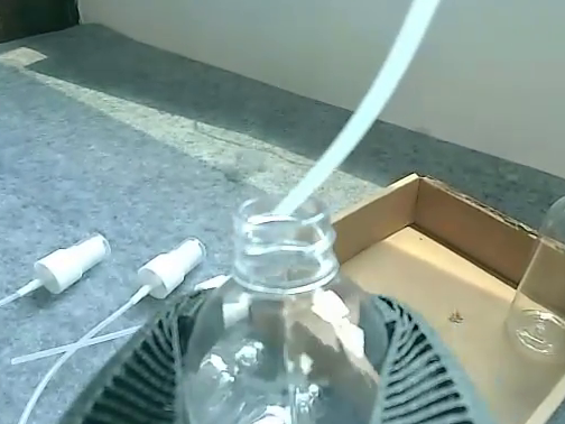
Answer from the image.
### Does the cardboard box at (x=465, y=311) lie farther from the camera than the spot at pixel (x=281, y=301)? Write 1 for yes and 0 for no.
1

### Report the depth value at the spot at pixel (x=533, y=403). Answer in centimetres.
It's roughly 25.4 cm from the lens.

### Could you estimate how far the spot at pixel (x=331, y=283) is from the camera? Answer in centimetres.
Looks like 10.5 cm.

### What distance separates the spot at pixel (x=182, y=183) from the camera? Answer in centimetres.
Looks like 41.2 cm.

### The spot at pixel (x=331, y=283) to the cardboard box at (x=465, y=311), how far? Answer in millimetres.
They're about 229 mm apart.

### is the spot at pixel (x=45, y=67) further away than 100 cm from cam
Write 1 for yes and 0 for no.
0

